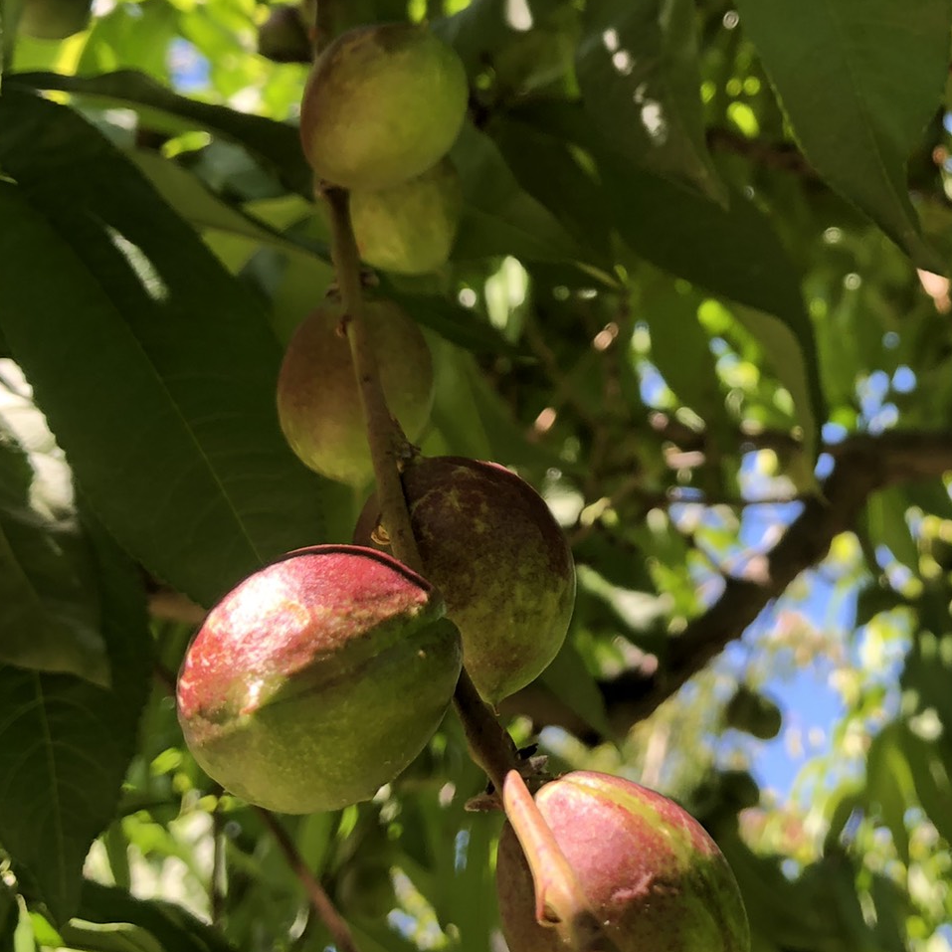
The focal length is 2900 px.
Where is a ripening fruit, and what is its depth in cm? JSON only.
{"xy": [318, 678], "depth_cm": 40.3}
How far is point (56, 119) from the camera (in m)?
0.625
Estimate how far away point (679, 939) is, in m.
0.395
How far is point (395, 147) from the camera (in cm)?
57.4
